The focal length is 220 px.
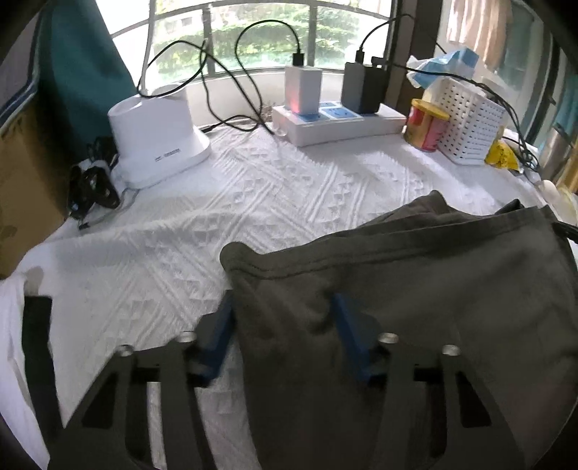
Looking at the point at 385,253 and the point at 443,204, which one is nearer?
the point at 385,253

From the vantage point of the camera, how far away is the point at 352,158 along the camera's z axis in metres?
0.220

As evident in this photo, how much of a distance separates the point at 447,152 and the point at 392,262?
9.33 inches

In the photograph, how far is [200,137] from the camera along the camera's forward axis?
219 mm

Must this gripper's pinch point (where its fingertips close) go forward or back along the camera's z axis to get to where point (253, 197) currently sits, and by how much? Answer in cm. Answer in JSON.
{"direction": "forward", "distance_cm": 4.7}

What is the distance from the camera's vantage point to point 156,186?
18.2 cm

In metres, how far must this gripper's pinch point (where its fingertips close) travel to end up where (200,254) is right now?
0.063

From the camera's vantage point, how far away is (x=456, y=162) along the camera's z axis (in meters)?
0.237

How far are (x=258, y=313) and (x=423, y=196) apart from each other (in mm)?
174

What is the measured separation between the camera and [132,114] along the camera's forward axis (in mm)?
154

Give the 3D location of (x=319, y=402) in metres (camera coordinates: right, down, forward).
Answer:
(0.016, 0.081, 0.086)

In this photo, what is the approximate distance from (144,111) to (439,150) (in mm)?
380

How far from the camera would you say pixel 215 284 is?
5.11 inches

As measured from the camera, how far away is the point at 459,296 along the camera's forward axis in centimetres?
11.8

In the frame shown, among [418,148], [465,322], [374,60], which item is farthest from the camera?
[418,148]

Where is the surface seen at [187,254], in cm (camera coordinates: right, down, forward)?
(-6.7, 1.2, 14.1)

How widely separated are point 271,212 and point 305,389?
12.4 cm

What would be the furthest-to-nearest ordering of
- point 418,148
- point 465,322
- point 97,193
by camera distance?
point 418,148 > point 97,193 > point 465,322

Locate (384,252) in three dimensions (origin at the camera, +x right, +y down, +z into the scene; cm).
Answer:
(6.7, 1.1, 14.2)

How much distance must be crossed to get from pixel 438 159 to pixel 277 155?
0.219m

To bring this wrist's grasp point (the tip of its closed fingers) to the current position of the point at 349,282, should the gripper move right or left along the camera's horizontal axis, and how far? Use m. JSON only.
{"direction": "right", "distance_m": 0.039}

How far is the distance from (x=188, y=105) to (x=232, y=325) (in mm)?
225

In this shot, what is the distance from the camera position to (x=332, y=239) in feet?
0.483

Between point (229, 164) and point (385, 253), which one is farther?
point (229, 164)

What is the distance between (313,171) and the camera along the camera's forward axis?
0.663ft

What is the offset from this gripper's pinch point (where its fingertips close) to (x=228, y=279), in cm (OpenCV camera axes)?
(-3.5, -0.9, 0.0)

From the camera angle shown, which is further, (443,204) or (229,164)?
(229,164)
